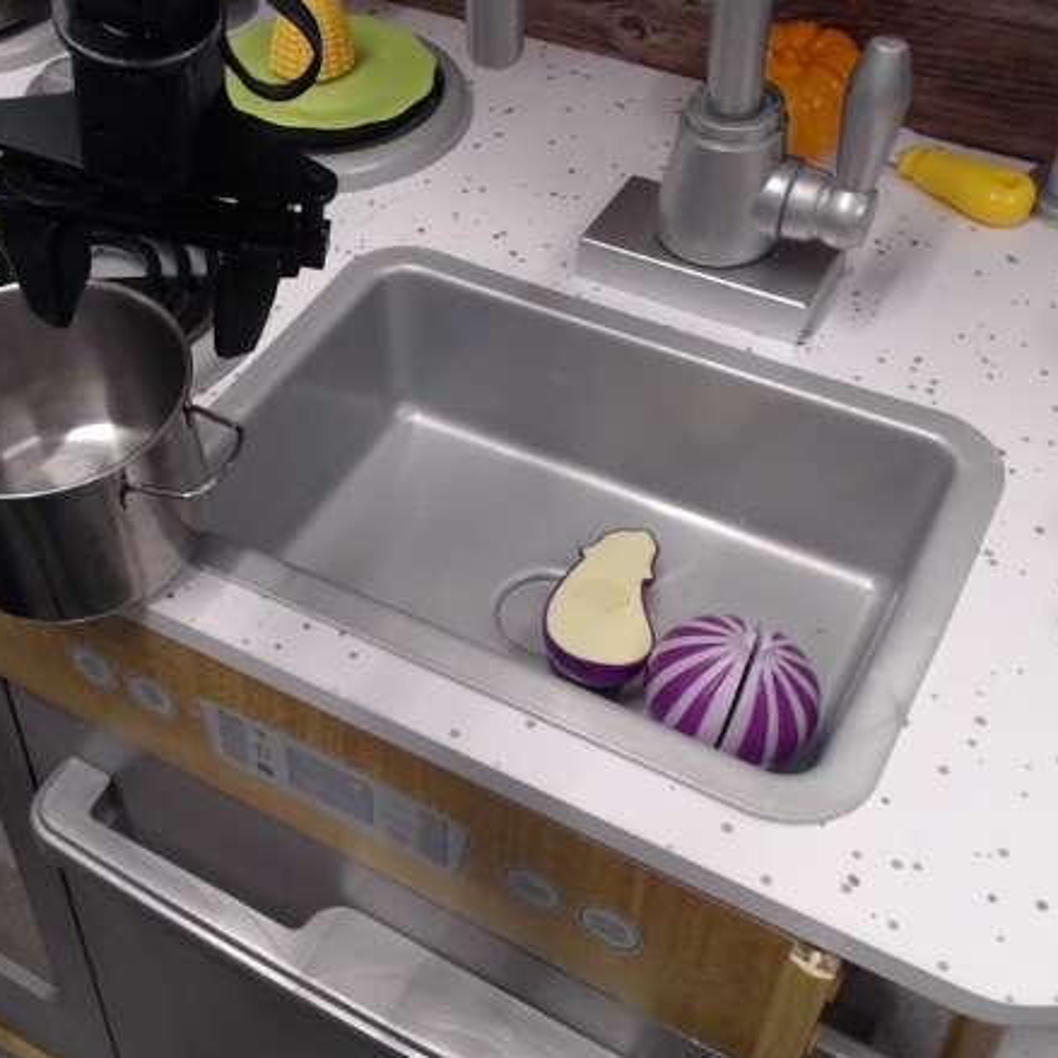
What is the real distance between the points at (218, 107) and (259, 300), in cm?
5.3
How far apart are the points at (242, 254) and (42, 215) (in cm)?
5.7
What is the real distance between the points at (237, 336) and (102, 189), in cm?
5.6
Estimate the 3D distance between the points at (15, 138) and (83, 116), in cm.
2.7
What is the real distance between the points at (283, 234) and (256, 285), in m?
0.02
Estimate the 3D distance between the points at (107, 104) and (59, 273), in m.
0.08
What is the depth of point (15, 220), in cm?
39.8
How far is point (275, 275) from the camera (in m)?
0.40
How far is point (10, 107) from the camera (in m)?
0.39
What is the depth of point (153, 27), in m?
0.34
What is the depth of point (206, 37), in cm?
34.5
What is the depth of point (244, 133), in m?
0.39
